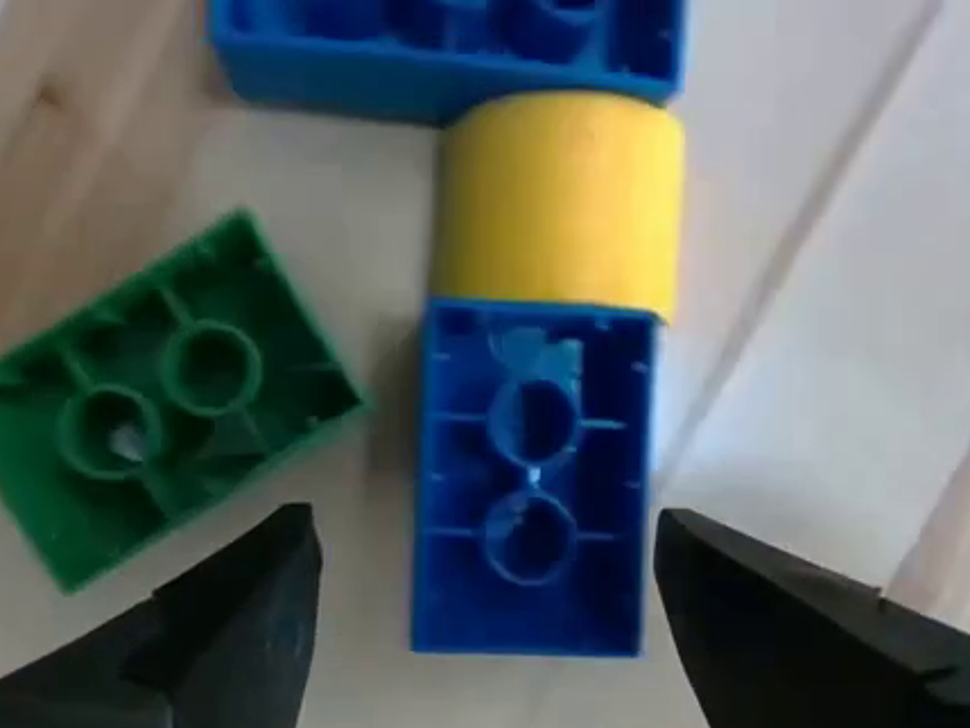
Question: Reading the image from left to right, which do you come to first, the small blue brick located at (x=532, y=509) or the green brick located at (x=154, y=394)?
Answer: The green brick

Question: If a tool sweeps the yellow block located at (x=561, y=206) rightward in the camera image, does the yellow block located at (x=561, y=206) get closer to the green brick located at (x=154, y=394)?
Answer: No

